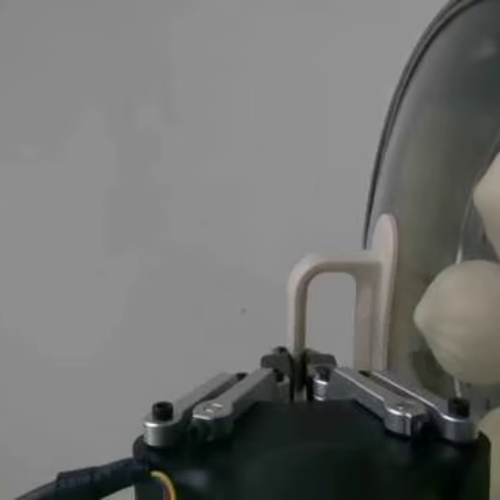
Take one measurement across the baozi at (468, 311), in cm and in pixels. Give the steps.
Real size ~ 7.2 cm
Edges: (468, 261), (468, 382)
Size in the image = 382 - 261 = 121 px
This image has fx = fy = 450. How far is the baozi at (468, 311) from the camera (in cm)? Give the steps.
Depth = focal length * real size / size in the image = 450 * 7.2 / 121 = 26.8 cm
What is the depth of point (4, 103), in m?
0.48
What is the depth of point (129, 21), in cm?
47.3
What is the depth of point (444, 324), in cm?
26.4
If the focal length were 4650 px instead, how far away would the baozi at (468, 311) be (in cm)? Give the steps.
Depth = focal length * real size / size in the image = 4650 * 7.2 / 121 = 276.7 cm
